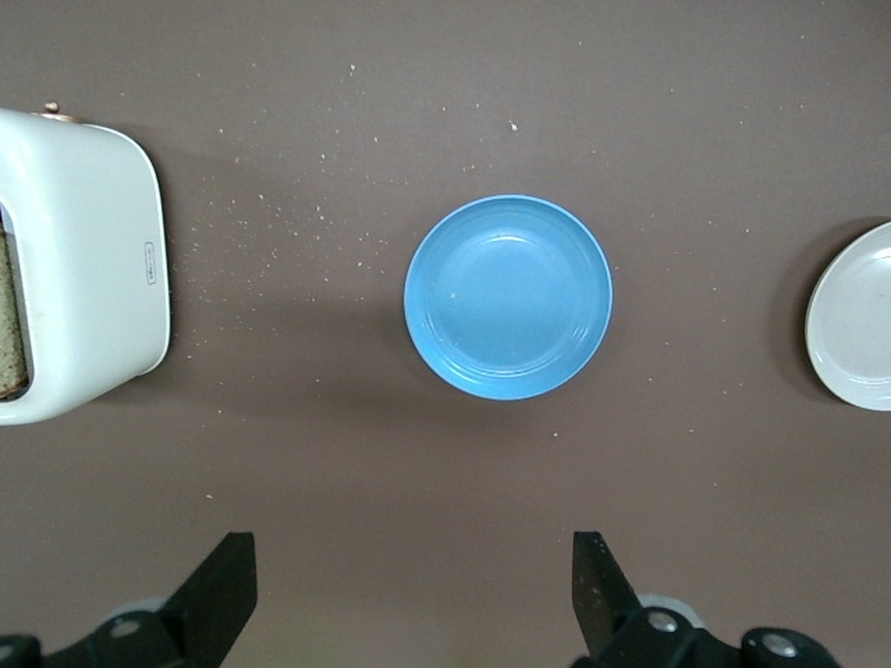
I'm aiming for the bread slice located at [14, 372]: left or right from here? Answer in JSON. Answer: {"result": "left"}
vertical distance from gripper axis to the bread slice located at [14, 372] (tool frame) (mm)? Answer in JSON. Use signs: + is down. Answer: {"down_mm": -21}
Is the separation between the blue plate located at [508, 285] and the tool tip below 800 mm? Answer in JSON. Answer: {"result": true}
The bread slice located at [14, 372]: how far in front of the fingers, along the direction the hand points (mm)? Answer in JSON. Answer: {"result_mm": 213}
